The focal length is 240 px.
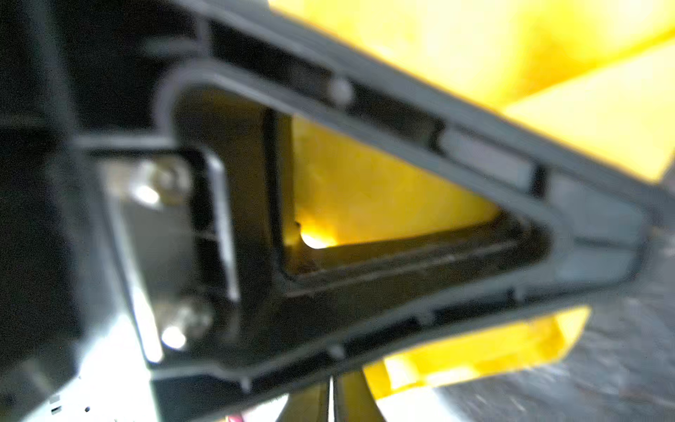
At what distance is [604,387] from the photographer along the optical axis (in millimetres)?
47

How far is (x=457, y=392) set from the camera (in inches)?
2.92

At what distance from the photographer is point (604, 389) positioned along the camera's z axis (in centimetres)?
4.7

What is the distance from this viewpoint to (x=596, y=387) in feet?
0.157

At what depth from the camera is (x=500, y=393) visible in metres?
0.064

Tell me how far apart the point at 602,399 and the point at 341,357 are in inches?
2.23

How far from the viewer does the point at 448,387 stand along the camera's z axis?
7.6 cm

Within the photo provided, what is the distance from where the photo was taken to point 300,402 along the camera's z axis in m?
0.058

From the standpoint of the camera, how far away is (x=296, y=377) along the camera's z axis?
3.6 cm

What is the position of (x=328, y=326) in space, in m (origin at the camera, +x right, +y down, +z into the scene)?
(0.000, 0.018, 0.037)

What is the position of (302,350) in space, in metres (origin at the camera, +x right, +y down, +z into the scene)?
(-0.004, 0.021, 0.035)

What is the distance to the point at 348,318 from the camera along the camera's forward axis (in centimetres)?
3.7

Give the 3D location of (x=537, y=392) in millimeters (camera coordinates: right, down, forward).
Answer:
(50, 43, 57)

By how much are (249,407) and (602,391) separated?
0.068 meters
